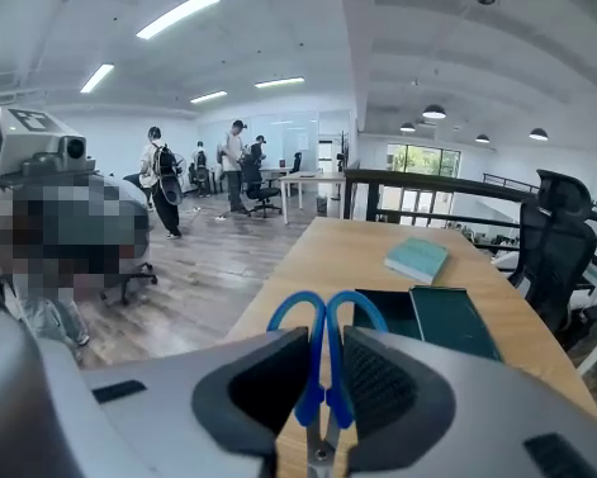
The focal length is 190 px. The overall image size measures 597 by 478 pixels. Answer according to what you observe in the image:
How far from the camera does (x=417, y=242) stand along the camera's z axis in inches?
25.52

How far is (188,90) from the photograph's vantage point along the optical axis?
4769 millimetres

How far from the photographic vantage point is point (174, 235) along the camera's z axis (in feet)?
9.487

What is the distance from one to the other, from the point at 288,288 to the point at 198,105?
706.3 cm

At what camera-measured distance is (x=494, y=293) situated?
1.269 ft

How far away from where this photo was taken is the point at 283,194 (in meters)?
2.897

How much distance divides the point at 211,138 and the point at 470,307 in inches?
273.36

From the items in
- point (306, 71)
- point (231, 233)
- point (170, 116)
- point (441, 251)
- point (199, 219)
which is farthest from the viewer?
point (170, 116)

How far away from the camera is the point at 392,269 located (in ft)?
1.858

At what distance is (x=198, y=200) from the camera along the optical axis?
5.127 meters

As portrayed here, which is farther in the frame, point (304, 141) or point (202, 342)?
point (304, 141)

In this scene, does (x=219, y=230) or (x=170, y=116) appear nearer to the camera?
(x=219, y=230)

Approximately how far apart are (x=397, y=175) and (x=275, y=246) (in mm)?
1795

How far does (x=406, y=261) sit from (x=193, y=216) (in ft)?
13.814

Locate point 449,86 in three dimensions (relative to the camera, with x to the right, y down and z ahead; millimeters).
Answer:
(3853, -4090, 3276)

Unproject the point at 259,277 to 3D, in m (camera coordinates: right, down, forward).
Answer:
(-0.394, 0.377, 1.893)

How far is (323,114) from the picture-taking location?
4648 mm
